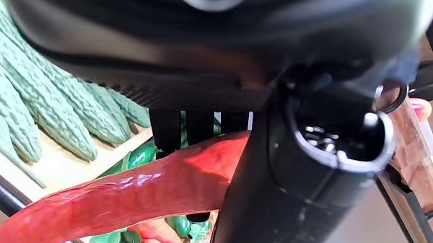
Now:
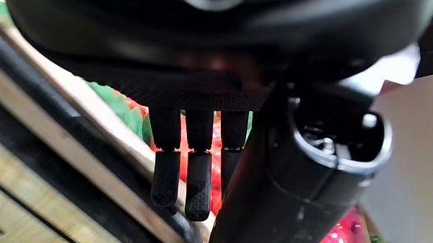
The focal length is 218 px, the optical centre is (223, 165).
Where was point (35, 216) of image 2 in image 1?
out of view
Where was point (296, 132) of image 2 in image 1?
on the gripper
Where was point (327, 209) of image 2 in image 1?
on the gripper
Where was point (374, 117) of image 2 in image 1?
on the gripper
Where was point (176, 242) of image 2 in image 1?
out of view
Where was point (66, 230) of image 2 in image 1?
out of view
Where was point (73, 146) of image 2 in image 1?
out of view
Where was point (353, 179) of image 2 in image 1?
on the gripper
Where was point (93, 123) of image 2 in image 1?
out of view
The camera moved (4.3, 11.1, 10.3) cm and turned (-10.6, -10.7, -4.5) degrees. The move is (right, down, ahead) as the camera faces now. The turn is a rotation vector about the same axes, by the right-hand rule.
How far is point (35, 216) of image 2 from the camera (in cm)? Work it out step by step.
Match in image 1: out of view, so can't triangulate
Depth by eye: about 25.0 cm
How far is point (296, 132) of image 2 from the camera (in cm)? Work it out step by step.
Match in image 1: it moves with the camera, so can't triangulate
Depth by eye: about 4.5 cm
